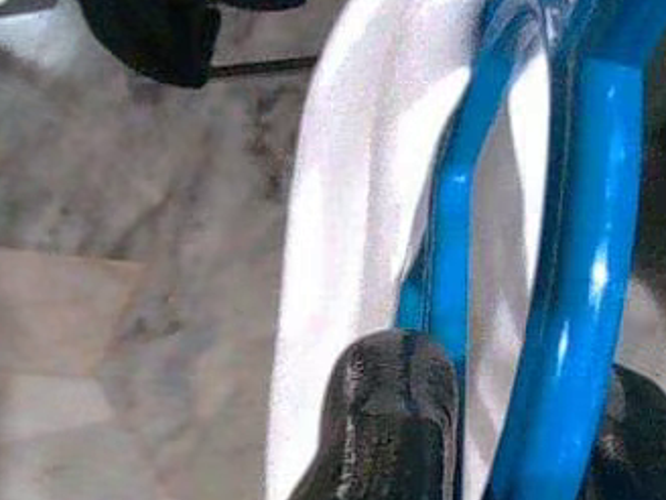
Query: From the viewpoint of this shot, is the spot at pixel (135, 452) under 800 mm away? (yes/no)
Result: no
Query: Distance of the spot at pixel (68, 456) from the lens?
Result: From the viewpoint of this photo, the spot at pixel (68, 456) is 976 mm away.
Query: Could you figure out which of the spot at pixel (143, 295) and the spot at pixel (398, 354) is farther away?
Result: In this photo, of the spot at pixel (143, 295) and the spot at pixel (398, 354), the more distant one is the spot at pixel (143, 295).
Query: How far away does the spot at pixel (183, 277) sit from the point where this was shot?
Result: The distance from the camera to the spot at pixel (183, 277) comes out to 1175 mm.
